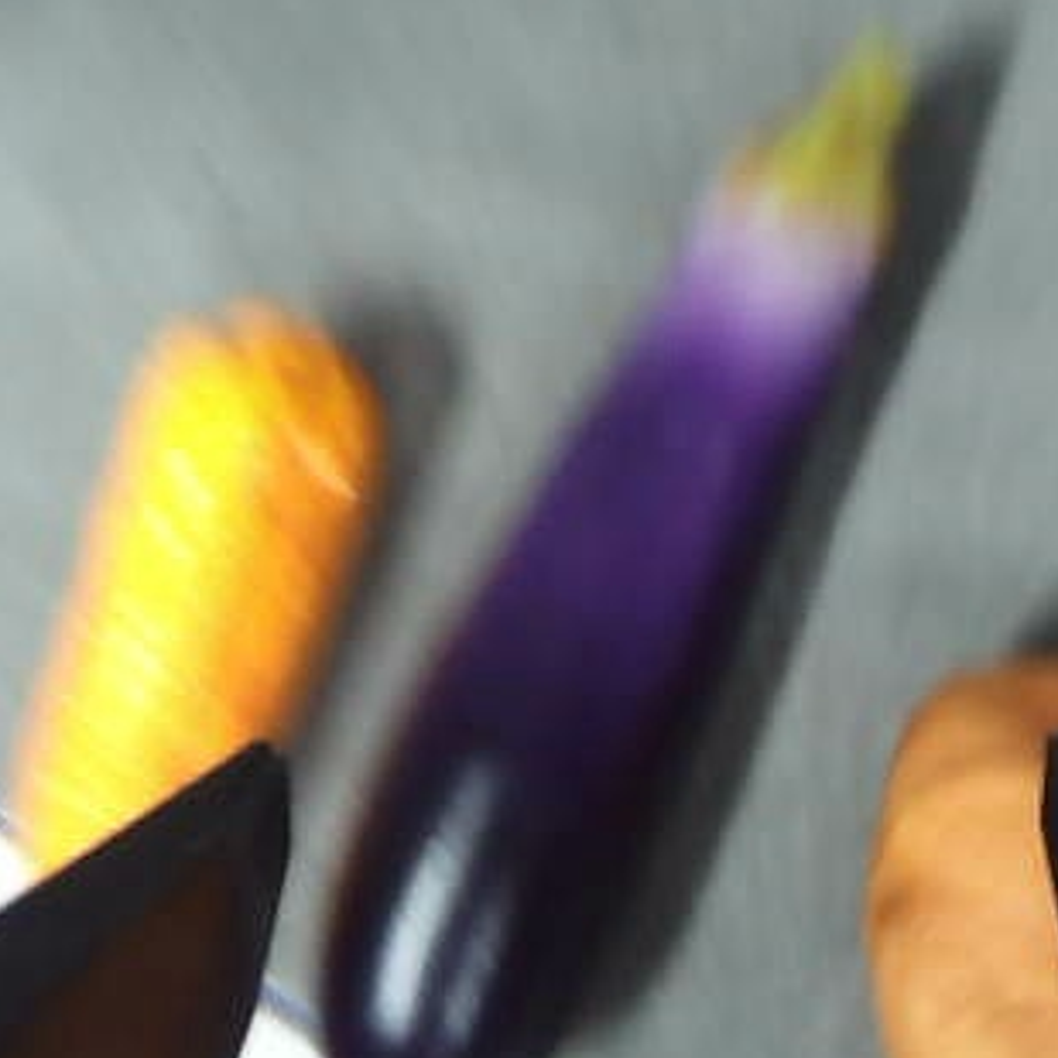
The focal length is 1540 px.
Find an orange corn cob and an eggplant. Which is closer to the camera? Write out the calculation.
Orange corn cob: at (231, 515), depth: about 28.4 cm
Eggplant: at (556, 710), depth: about 24.5 cm
Depths: 24.5 < 28.4
Closer: eggplant
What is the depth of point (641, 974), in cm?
27.8
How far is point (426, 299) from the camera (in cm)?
31.8
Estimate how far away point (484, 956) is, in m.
0.240
